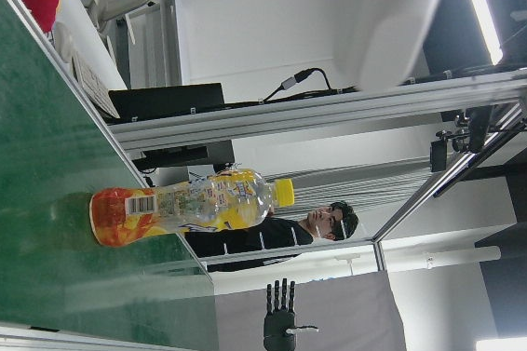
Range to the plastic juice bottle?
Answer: roughly 45.8 cm
